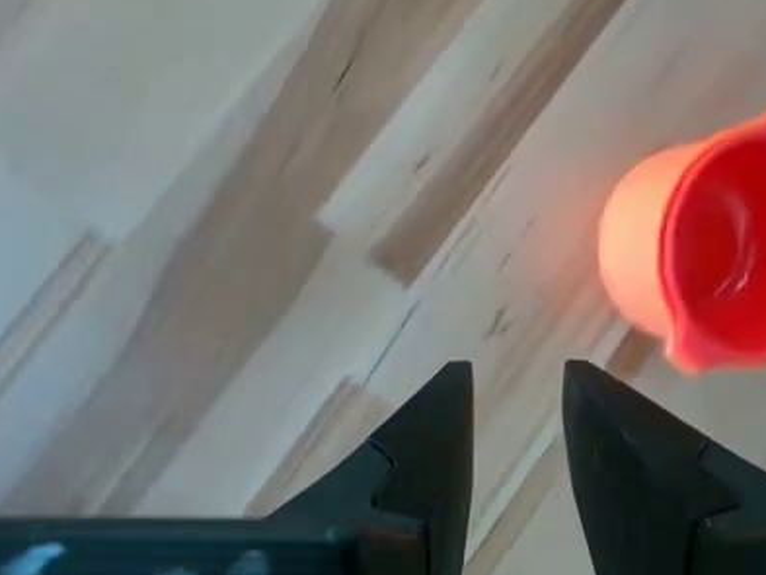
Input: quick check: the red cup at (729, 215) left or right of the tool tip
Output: right
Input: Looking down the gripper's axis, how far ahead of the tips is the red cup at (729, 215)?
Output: roughly 15.8 centimeters
